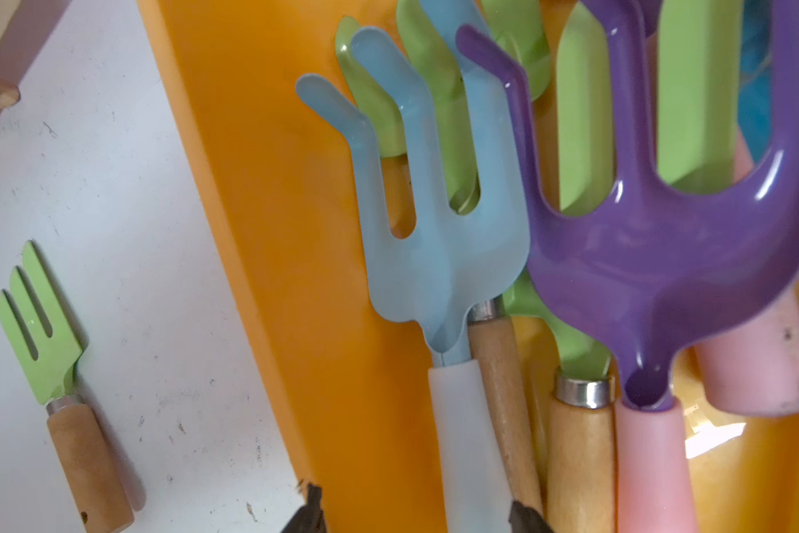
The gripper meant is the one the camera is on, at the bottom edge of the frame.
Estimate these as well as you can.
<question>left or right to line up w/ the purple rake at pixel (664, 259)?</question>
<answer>Right, that's it.</answer>
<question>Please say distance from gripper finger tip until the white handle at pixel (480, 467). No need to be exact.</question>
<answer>That's about 3 centimetres.</answer>
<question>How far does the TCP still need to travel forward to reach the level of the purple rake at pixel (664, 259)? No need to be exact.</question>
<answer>Around 3 centimetres forward.</answer>
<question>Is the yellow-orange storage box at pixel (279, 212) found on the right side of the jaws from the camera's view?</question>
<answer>no</answer>
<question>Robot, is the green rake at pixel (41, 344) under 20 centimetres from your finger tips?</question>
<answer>no</answer>
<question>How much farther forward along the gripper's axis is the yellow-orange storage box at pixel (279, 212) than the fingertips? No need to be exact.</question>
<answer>Looks like 6 centimetres.</answer>
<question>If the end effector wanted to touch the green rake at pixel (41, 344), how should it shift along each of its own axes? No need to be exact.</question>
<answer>Move the gripper 25 centimetres left, 5 centimetres down and 16 centimetres forward.</answer>
